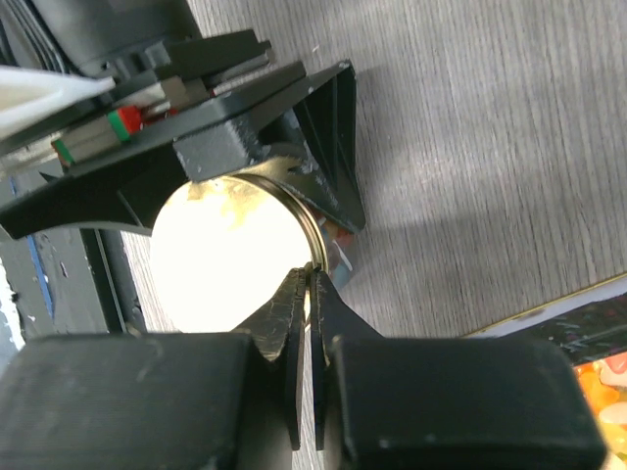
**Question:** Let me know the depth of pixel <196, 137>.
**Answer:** 8.9 centimeters.

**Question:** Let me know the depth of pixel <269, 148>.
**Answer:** 9.2 centimeters.

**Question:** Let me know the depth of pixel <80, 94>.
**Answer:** 9.3 centimeters.

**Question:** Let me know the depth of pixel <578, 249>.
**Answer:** 17.0 centimeters.

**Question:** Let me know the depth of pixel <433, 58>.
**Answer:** 17.8 centimeters.

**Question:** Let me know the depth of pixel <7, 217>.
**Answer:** 13.5 centimeters.

